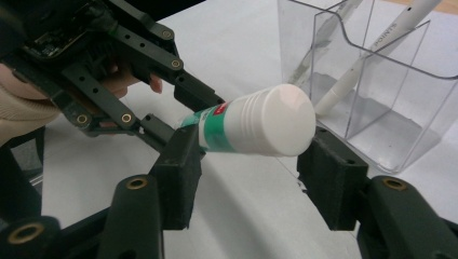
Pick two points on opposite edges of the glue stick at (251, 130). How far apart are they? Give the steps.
True size ≈ 2.4 cm
Edge pixels: (240, 97), (259, 153)
Apparent size = √((259 − 240)² + (153 − 97)²) = 59 px
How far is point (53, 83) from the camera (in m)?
0.12
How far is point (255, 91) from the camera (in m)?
0.27
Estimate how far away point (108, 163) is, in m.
0.23
